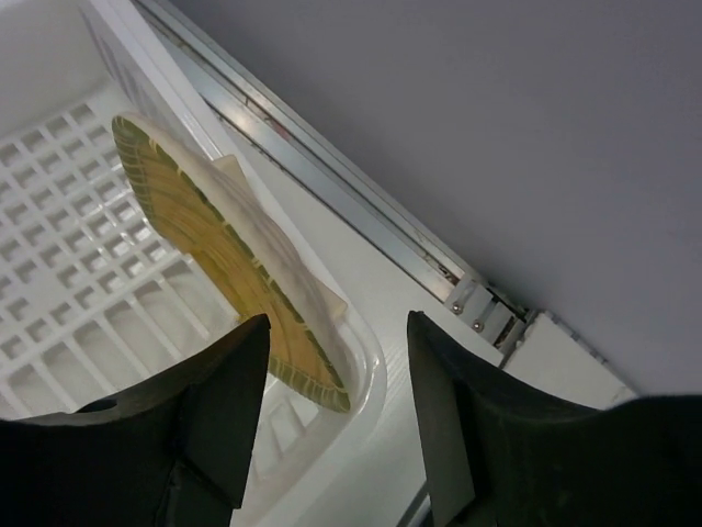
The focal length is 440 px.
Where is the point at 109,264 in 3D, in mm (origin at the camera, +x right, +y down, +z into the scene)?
(-186, -2, 328)

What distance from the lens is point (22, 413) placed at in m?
0.306

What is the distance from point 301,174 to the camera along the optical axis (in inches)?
15.65

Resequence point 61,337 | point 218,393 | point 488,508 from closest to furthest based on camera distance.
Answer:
point 488,508, point 218,393, point 61,337

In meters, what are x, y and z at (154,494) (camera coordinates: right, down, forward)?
(-0.031, 0.035, 0.066)

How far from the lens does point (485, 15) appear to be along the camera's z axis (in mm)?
195

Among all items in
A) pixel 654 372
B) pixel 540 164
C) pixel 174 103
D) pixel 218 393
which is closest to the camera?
pixel 218 393

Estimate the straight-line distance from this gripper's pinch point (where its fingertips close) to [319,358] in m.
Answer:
0.022

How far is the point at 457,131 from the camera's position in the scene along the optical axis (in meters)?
0.280

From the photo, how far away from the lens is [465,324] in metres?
0.420

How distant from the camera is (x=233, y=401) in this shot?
0.107 metres

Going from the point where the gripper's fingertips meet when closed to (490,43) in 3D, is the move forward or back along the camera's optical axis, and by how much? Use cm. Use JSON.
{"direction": "forward", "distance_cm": 5.6}

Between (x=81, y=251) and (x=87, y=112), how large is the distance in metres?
0.109

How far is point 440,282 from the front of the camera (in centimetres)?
42.9

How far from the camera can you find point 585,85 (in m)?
0.192

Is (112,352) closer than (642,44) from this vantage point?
No

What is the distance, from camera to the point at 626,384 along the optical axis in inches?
17.64

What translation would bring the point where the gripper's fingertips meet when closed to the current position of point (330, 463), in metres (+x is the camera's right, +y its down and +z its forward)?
(-0.007, 0.088, 0.085)

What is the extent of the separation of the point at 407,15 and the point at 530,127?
0.291ft

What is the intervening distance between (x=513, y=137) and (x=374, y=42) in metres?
0.101

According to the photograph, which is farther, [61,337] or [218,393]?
[61,337]

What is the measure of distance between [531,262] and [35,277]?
390 mm

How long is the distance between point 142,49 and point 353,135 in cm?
19.2

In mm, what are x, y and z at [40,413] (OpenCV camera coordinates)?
(-226, 106, 309)

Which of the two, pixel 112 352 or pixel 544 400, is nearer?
pixel 544 400

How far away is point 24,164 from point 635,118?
1.281 feet

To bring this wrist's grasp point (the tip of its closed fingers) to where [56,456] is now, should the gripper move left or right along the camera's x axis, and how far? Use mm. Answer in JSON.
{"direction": "left", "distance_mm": 28}
